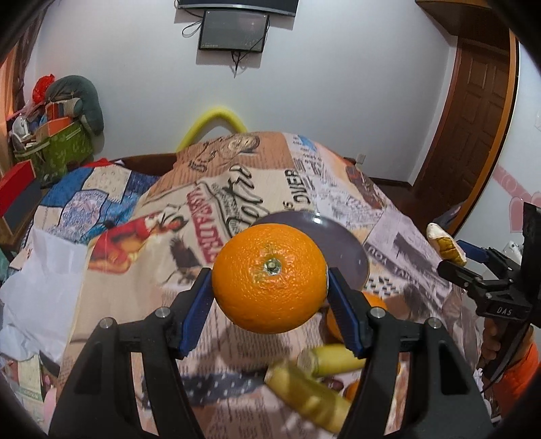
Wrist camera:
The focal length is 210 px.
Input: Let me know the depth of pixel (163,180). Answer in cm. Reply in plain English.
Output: The depth is 51.7 cm.
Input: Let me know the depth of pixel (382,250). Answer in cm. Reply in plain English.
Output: The depth is 34.0 cm.
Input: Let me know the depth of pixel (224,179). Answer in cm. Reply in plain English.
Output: The depth is 45.3 cm.
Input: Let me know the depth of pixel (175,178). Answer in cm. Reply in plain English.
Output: The depth is 51.3 cm.
